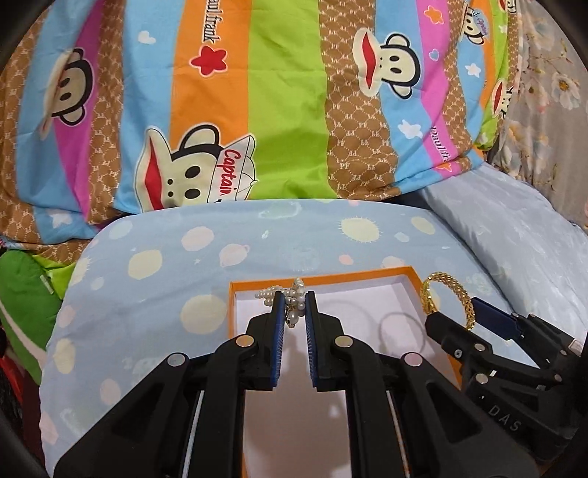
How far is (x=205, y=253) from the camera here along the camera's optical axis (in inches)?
10.60

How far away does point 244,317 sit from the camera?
21.1cm

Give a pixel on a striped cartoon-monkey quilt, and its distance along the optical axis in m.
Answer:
[257,110], 0.334 m

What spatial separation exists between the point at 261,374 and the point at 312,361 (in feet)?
0.063

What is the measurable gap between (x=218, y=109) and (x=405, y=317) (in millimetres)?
401

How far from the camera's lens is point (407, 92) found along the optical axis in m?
0.401

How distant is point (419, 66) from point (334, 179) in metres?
0.401

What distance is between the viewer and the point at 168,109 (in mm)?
273

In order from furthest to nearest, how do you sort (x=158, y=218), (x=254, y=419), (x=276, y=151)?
(x=276, y=151), (x=158, y=218), (x=254, y=419)

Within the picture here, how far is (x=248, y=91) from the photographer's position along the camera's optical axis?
0.322m

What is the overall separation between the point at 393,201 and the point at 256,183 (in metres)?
0.269

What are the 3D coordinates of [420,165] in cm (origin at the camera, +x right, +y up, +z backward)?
(28.0, 16.3, -42.3)

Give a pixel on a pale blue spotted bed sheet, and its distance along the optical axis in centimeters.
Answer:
[154, 294], 21.4 centimeters

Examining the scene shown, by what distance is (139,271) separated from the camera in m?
0.233

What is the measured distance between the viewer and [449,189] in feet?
1.324

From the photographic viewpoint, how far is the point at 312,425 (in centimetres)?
13.8

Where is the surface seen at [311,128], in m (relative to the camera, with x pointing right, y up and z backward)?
(0.030, 0.196, -0.365)

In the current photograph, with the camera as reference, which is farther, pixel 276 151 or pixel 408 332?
pixel 276 151

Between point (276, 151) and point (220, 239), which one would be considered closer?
point (220, 239)
